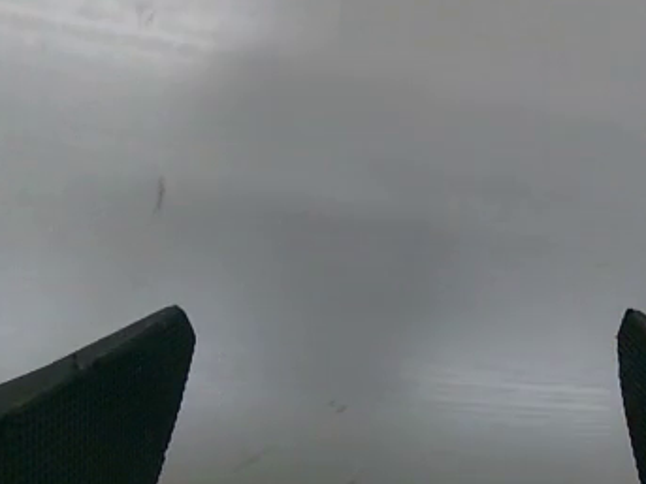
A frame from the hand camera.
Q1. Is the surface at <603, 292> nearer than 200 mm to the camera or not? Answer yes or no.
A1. No.

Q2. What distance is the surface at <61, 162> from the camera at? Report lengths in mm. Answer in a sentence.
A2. The distance between the lens and the surface at <61, 162> is 308 mm.

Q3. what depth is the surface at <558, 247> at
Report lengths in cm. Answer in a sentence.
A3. The estimated depth of the surface at <558, 247> from the camera is 34.6 cm.

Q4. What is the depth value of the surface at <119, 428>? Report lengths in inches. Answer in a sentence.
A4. The estimated depth of the surface at <119, 428> from the camera is 4.8 in.

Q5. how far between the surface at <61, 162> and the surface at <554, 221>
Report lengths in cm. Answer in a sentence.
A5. Measured point to point, the surface at <61, 162> and the surface at <554, 221> are 21.6 cm apart.

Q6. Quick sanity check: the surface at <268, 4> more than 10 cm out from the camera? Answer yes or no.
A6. Yes.

